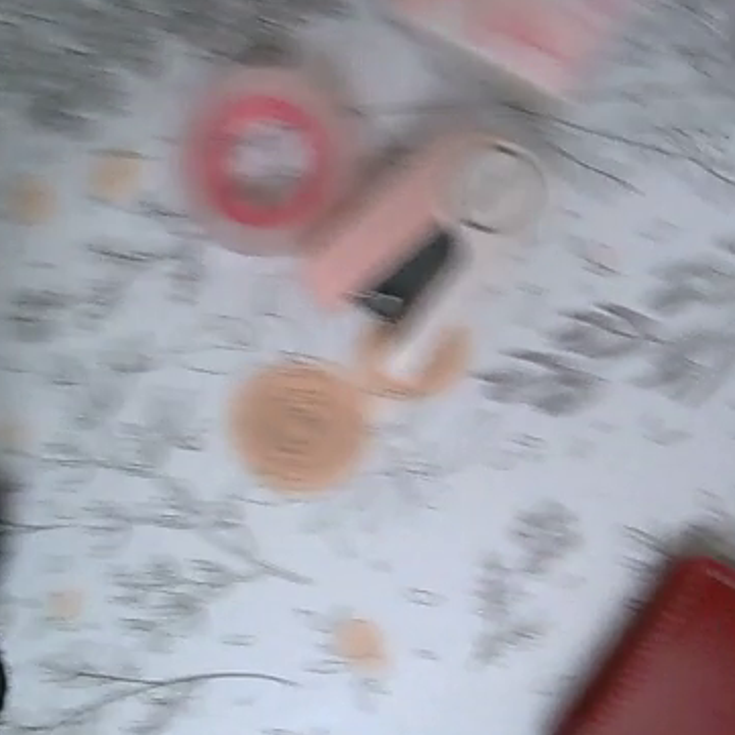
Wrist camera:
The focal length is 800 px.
Is the part of the red case located at <689, 707> lost if only the left half of the frame is kept? -> yes
If the clip started tipping sideways toward the tape roll, which side of the clip, left or right as the camera sees it, would need a brace? -> left
To carry something from the clip over to the tape roll, which direction in the camera image does the arm travel, right or left? -> left
